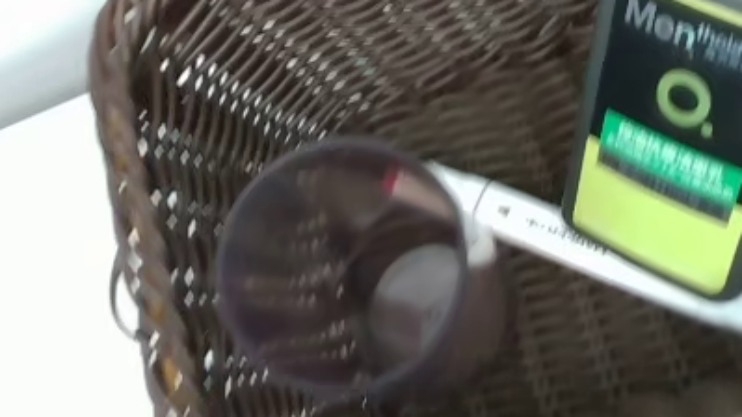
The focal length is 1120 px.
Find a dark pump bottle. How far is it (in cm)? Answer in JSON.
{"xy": [729, 25], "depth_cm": 28.8}
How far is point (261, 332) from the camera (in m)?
0.353
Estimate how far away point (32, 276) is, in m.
0.435
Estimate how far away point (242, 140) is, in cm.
38.2
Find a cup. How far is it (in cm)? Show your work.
Location: (361, 289)
Endpoints: (256, 178), (452, 382)
Size in the image = √((452 - 256)² + (382 - 178)²) = 283 px
True size ≈ 9.4 cm
Distance from the camera = focal length × true size / size in the image = 1120 × 9.4 / 283 = 37.2 cm
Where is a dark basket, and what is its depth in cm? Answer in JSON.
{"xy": [408, 4], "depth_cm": 37.4}
